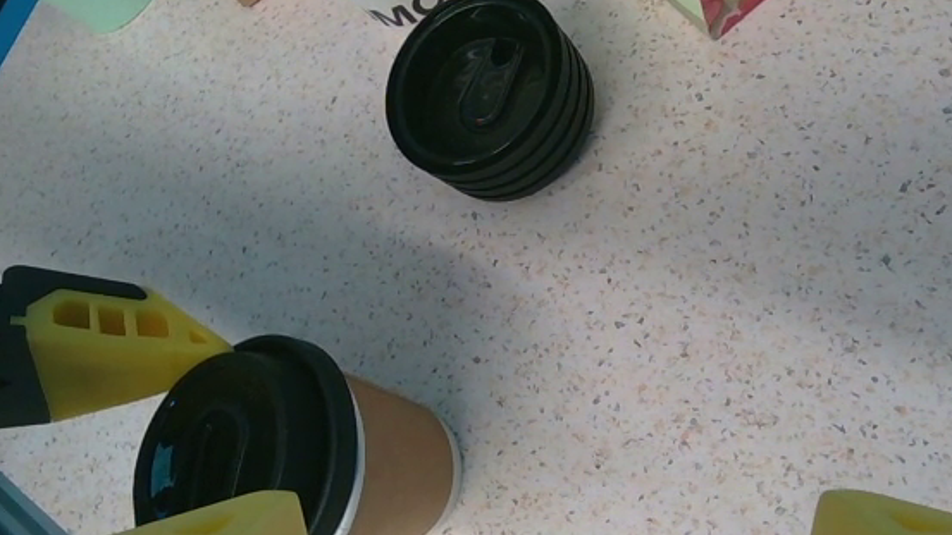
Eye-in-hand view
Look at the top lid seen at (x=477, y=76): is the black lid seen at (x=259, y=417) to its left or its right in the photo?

left

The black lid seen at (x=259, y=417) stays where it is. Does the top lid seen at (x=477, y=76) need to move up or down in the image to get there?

down

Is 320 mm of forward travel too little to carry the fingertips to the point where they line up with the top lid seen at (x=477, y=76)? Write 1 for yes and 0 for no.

0

